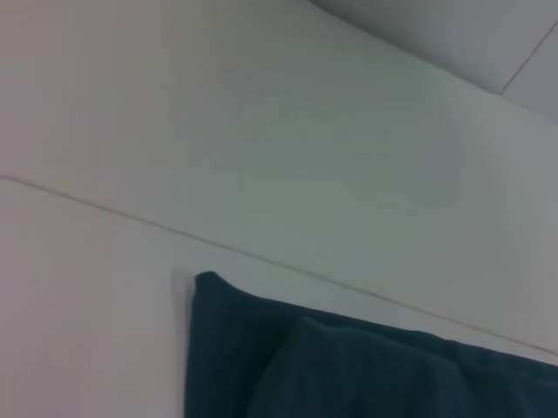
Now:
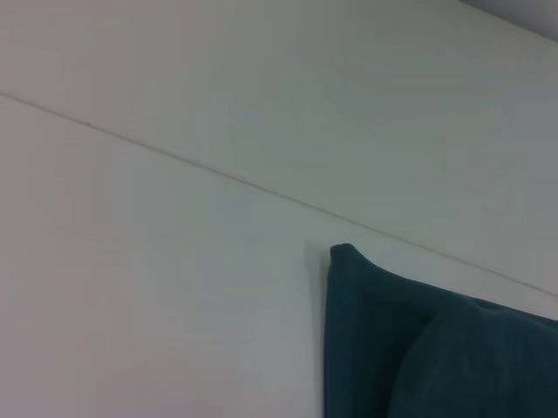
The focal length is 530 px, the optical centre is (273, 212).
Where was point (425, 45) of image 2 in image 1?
[295, 60]
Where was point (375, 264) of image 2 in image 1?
[238, 286]
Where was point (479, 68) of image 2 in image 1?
[343, 83]
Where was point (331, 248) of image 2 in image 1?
[196, 276]
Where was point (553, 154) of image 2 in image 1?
[404, 168]
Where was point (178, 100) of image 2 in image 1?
[37, 123]
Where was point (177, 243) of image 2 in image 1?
[33, 281]
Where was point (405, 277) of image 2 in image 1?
[266, 297]
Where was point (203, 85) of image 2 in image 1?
[66, 105]
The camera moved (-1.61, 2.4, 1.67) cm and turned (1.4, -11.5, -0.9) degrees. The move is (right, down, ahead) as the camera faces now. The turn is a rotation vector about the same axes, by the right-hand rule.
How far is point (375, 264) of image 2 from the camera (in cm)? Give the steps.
Match in image 1: (238, 286)
Lens distortion: small
Corrected for the turn = (238, 286) rotated by (-1.4, 11.5, 0.9) degrees = (344, 300)
Disparity in y = 300 − 264 = 36 px
Pixels from centre = 300 − 212 = 88 px
Depth = (focal length × move down − pixels from centre × move ahead) / disparity = (530 × 2.4 − 88 × 1.67) / 36 = (1272 − 146.96) / 36 = 1125.04 / 36 = 31.3 cm
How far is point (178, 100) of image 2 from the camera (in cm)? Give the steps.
Match in image 1: (37, 123)
Lens distortion: small
Corrected for the turn = (37, 123) rotated by (-1.4, 11.5, 0.9) degrees = (157, 139)
Disparity in y = 139 − 100 = 39 px
Pixels from centre = 139 − 212 = -73 px
Depth = (focal length × move down − pixels from centre × move ahead) / disparity = (530 × 2.4 − (-73) × 1.67) / 39 = (1272 − (-121.91)) / 39 = 1393.91 / 39 = 35.7 cm
